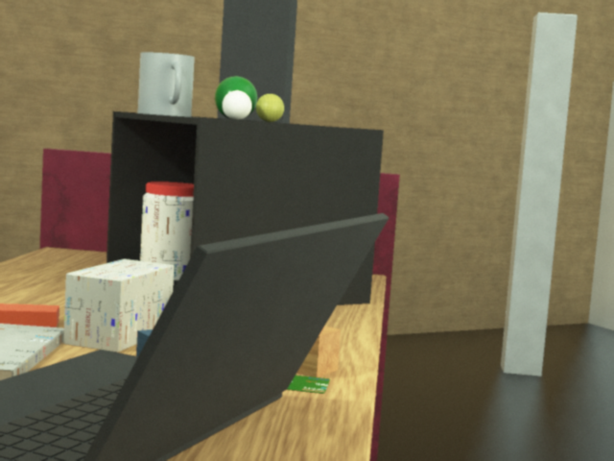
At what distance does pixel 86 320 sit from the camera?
3.333 ft

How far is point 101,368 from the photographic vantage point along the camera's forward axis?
900mm

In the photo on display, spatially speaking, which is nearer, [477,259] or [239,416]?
[239,416]

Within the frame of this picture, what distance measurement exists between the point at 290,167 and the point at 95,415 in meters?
0.592

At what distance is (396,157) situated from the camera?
4223 mm

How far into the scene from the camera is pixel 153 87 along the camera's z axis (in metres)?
1.400

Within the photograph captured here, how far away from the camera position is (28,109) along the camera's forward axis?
3.422 m

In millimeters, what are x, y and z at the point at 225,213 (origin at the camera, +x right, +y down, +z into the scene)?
(-107, -22, 1238)

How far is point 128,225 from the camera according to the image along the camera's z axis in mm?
1497

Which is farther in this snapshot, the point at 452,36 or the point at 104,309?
the point at 452,36

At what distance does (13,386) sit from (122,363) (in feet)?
0.409

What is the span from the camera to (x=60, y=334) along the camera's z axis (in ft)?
3.366

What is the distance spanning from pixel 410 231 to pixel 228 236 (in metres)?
3.123

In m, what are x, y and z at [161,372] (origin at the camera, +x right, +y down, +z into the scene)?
(-0.092, 0.090, 0.594)

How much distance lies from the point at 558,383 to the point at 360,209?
101.40 inches

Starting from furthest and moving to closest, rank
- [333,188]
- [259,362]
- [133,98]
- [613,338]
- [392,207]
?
[613,338] > [133,98] > [392,207] > [333,188] > [259,362]

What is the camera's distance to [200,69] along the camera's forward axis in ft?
12.208
